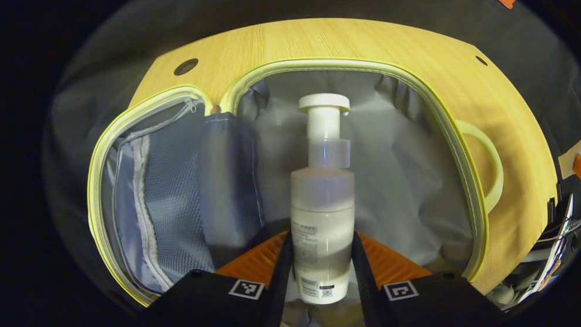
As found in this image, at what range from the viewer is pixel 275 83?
0.21 m

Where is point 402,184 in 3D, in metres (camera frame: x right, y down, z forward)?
(0.125, 0.028, 0.183)

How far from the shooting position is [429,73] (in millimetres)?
230

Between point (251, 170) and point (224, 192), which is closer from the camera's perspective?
point (224, 192)

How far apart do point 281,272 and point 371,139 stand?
191mm

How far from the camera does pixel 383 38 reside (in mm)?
279

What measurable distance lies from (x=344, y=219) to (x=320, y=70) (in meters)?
0.18

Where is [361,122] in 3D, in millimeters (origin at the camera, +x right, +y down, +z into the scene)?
(88, -59, 220)

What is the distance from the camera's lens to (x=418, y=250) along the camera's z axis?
0.480 feet

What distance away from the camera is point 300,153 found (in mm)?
208

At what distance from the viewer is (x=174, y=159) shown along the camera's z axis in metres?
0.19

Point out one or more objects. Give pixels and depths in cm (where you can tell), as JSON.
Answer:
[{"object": "open suitcase", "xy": [478, 222]}, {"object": "mesh pocket", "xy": [165, 193]}, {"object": "handle", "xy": [489, 163]}, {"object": "pump bottle", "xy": [322, 222], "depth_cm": 11.2}, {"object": "worktop", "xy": [324, 41], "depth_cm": 29.1}]

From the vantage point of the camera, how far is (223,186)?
0.14 m

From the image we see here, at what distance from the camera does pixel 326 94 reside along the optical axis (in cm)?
11.3

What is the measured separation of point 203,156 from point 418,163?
22.5 centimetres

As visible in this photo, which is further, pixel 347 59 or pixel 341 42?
pixel 341 42

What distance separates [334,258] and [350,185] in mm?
60
